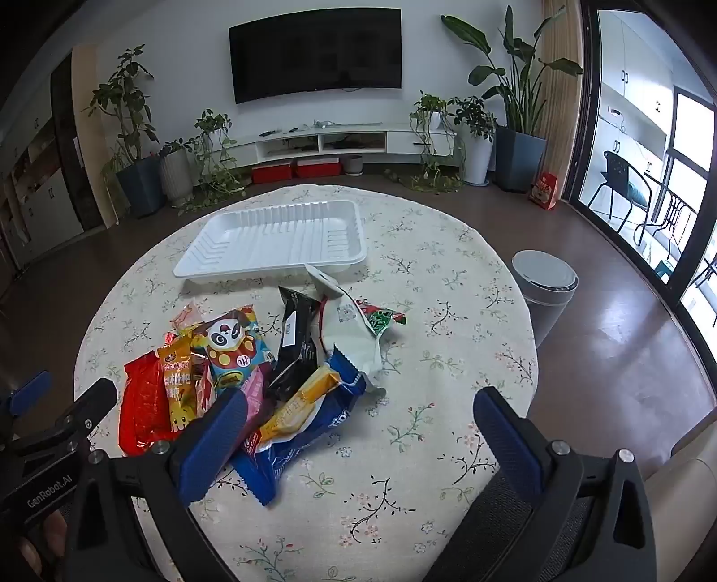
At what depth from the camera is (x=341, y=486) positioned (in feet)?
0.568

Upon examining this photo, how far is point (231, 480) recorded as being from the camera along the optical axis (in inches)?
6.76

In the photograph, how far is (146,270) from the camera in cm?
38.5

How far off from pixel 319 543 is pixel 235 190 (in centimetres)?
211.1

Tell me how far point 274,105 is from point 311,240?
1.974 m

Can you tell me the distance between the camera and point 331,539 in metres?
0.143

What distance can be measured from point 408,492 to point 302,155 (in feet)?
6.734

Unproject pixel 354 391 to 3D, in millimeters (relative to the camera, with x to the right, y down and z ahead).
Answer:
(-3, 51, 168)

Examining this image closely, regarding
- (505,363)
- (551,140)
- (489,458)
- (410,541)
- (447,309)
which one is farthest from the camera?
(551,140)

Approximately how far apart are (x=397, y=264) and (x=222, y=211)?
0.411m

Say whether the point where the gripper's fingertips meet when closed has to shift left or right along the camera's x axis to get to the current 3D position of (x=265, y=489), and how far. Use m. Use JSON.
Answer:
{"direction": "left", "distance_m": 0.065}

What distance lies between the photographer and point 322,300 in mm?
276

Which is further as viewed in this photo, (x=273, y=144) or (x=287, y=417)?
(x=273, y=144)

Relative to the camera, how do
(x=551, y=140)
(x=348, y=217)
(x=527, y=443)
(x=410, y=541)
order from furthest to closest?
(x=551, y=140) > (x=348, y=217) > (x=410, y=541) > (x=527, y=443)

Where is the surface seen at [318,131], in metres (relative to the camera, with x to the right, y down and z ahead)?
(-0.281, -1.250, 1.598)

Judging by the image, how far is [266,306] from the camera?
307 millimetres

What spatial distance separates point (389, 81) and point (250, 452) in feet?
7.550

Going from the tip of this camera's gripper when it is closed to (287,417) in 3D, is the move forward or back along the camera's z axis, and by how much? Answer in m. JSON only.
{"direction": "forward", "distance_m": 0.039}

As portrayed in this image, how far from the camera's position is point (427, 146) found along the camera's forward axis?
5.550 ft

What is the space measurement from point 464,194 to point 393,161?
26.36 inches

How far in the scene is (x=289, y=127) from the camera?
1746 mm

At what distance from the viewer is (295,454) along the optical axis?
176mm

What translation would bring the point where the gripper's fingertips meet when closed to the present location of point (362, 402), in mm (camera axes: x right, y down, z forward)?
(2, 40, 94)

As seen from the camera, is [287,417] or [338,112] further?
[338,112]

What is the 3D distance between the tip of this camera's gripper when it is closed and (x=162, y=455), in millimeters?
93

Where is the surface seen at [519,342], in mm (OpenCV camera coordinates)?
(168, 33, 254)

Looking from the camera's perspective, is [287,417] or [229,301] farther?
[229,301]
